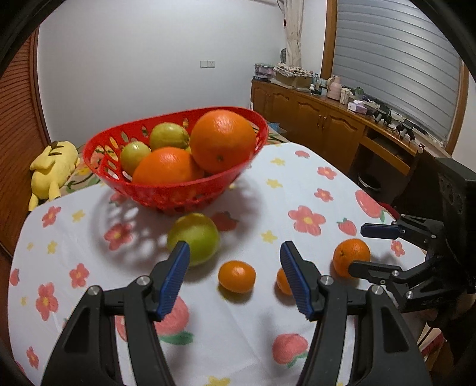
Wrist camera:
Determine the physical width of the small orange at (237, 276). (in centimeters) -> 3.5
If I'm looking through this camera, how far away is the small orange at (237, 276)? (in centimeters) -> 15.3
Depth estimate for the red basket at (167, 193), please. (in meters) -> 0.153
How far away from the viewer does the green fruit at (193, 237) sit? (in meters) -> 0.160
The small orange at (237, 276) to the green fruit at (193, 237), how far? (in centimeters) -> 5.3
